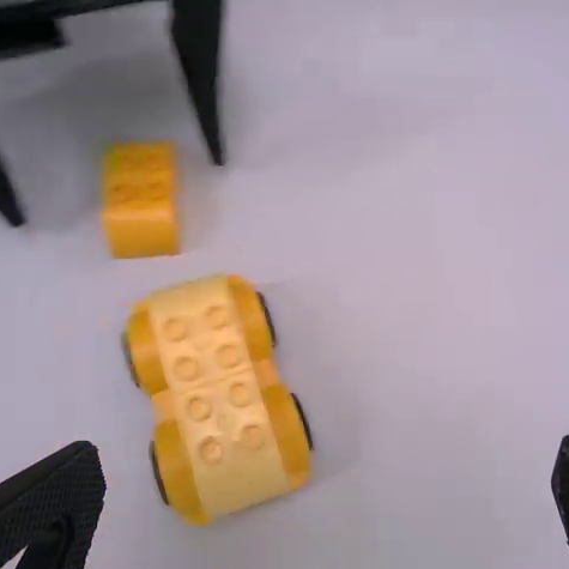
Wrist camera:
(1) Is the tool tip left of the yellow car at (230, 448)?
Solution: Nope
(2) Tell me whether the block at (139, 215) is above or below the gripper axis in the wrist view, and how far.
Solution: Up 1.2 centimeters
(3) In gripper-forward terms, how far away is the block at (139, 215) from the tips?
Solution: 13.6 centimeters
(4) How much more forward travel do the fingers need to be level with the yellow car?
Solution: 5.7 centimeters
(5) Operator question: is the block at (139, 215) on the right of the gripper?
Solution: Nope
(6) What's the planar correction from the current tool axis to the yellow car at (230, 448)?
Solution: Left 3.4 centimeters / down 5.1 centimeters
